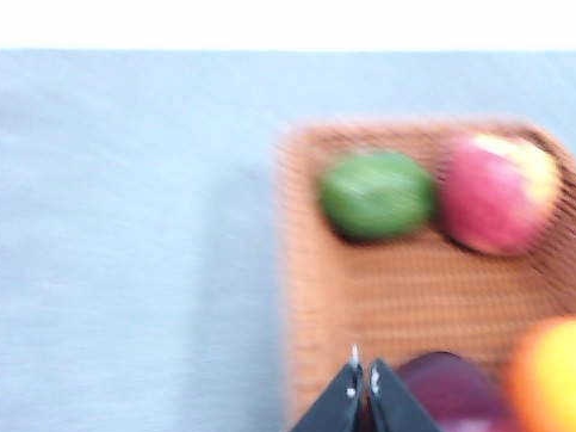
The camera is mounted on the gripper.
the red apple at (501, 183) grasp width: 71 mm
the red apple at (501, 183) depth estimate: 322 mm
